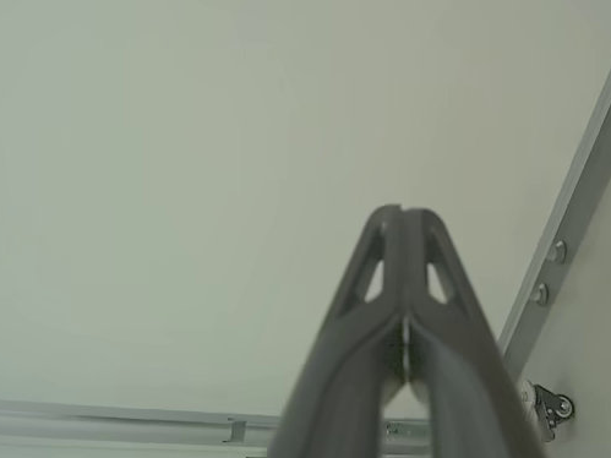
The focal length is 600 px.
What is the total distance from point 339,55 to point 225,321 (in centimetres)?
43.2

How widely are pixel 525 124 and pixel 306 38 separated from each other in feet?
0.96

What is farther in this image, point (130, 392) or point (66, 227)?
point (130, 392)

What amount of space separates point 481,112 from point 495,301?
0.32 meters

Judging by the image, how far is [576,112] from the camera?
27.87 inches

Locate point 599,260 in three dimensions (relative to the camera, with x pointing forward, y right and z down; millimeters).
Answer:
(792, 405, 45)

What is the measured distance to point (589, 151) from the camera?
72.3 centimetres

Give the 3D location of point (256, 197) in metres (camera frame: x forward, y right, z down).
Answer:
(0.790, -0.060, -0.041)

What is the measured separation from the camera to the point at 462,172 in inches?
29.95

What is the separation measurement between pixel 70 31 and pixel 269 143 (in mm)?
251

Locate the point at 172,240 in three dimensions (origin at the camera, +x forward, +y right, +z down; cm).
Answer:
(83.1, -17.3, 1.4)

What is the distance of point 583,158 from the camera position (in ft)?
2.40

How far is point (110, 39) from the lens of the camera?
67.8 centimetres

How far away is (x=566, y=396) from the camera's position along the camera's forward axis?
836 mm

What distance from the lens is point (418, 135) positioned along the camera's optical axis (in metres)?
0.73

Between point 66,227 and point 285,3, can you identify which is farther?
point 66,227

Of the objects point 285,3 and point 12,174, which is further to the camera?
point 12,174

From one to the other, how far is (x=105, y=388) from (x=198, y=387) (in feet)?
0.46

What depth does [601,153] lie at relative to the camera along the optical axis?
0.74 metres

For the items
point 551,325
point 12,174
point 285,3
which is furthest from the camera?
point 551,325

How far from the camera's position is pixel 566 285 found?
0.87 m

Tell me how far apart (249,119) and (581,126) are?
0.42 m

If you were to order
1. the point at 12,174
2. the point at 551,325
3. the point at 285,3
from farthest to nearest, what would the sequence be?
1. the point at 551,325
2. the point at 12,174
3. the point at 285,3
